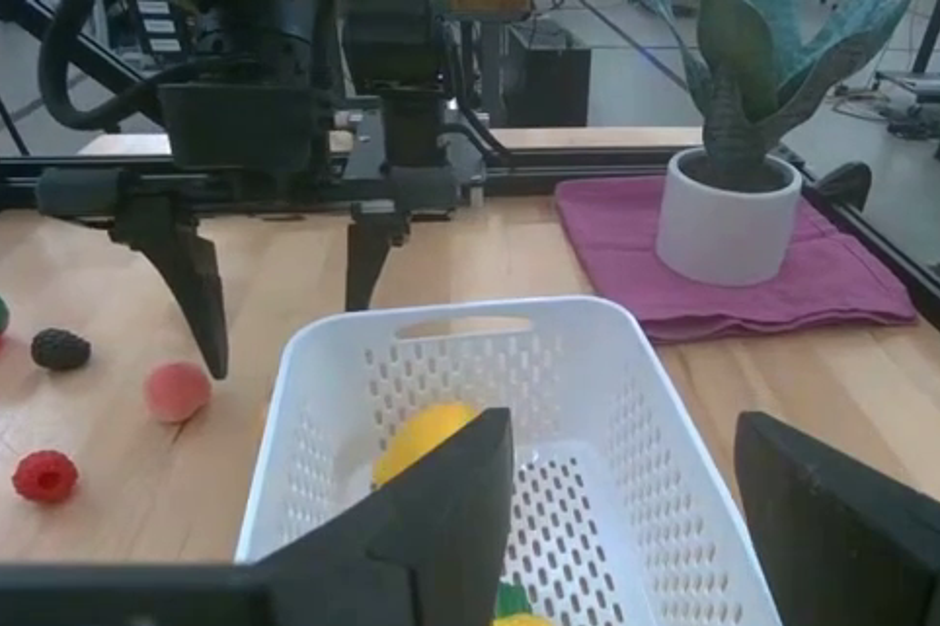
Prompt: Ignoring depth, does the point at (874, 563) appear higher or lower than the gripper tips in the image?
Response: Lower

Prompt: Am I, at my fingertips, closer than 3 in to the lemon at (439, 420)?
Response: Nope

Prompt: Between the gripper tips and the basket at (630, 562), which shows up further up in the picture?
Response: The gripper tips

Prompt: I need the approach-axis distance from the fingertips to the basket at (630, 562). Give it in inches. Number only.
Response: 5.3

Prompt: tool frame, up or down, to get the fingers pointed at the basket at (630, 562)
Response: down

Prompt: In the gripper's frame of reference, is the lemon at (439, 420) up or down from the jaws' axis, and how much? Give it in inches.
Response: down 3.1

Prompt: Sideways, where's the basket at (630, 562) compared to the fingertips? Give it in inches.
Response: right 0.8

